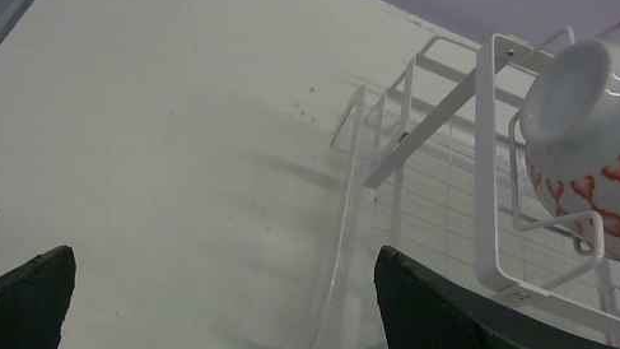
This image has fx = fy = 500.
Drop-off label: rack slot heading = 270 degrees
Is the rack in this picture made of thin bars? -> Yes, it is.
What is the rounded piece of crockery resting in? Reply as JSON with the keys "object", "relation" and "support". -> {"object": "rounded crockery", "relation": "in", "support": "white wire rack"}
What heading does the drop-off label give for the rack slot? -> The label gives a heading of 270 degrees.
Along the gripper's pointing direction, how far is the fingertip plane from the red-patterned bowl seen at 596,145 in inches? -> 2.7
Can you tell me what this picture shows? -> A white wire rack stands against a pale surface, holding a piece of crockery, with two dark gripper fingers at the bottom edge.
